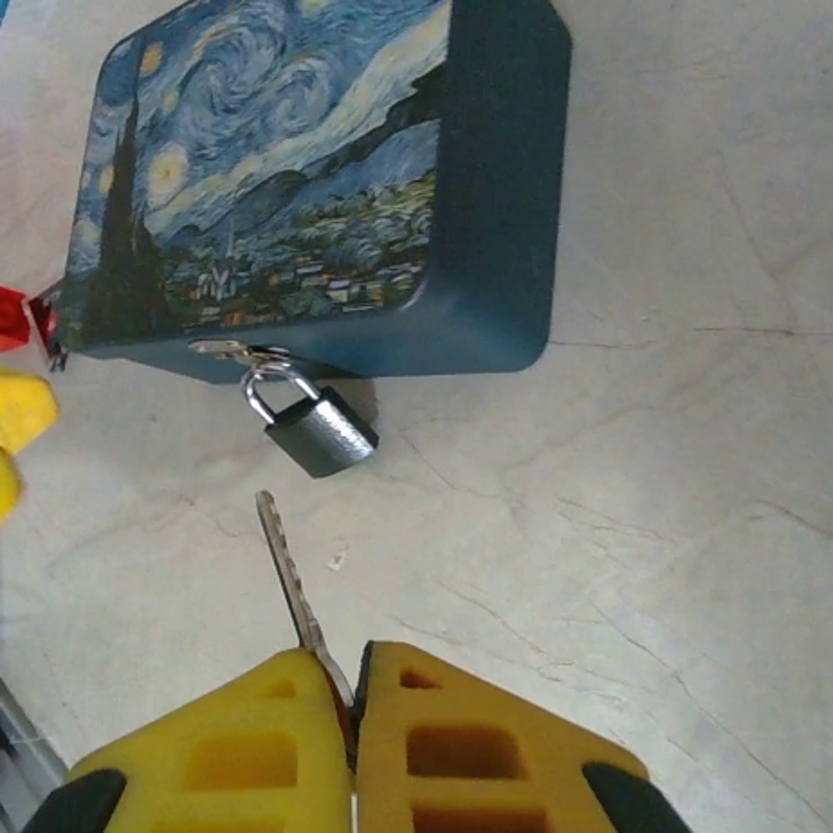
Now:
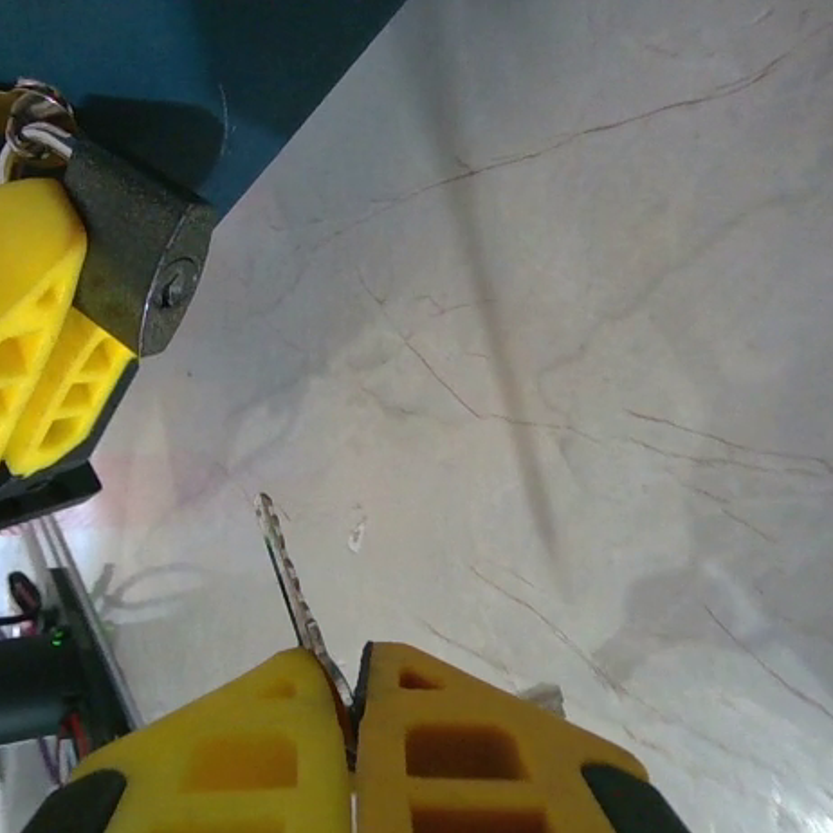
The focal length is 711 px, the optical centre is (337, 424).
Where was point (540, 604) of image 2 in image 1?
[489, 604]
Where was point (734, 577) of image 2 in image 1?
[608, 587]
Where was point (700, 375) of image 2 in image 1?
[599, 484]
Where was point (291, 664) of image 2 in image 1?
on the gripper
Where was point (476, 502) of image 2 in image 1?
[447, 541]
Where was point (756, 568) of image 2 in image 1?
[620, 582]
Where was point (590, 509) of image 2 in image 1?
[528, 549]
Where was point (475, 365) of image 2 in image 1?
[456, 457]
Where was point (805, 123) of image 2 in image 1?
[660, 375]
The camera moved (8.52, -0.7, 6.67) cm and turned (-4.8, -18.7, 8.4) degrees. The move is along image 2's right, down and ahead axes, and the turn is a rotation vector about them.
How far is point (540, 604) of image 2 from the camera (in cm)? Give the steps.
Same point in image 1: (489, 604)
Lens distortion: small
With the camera's turn undone = (489, 604) rotated by (4.8, 18.7, -8.4) degrees = (779, 517)
Parallax in x = 779 - 540 = 239 px
Pixels from centre = 779 - 337 = 442 px
Depth = (focal length * move right - pixels from centre * move ahead) / parallax = (711 * 8.52 - 442 * 6.67) / 239 = (6057.72 - 2948.14) / 239 = 3109.58 / 239 = 13.0 cm
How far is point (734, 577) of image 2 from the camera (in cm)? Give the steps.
Same point in image 1: (608, 587)
Lens distortion: small
With the camera's turn undone = (608, 587) rotated by (4.8, 18.7, -8.4) degrees = (939, 485)
Parallax in x = 939 - 734 = 205 px
Pixels from centre = 939 - 337 = 602 px
Depth = (focal length * move right - pixels from centre * move ahead) / parallax = (711 * 8.52 - 602 * 6.67) / 205 = (6057.72 - 4015.34) / 205 = 2042.38 / 205 = 10.0 cm
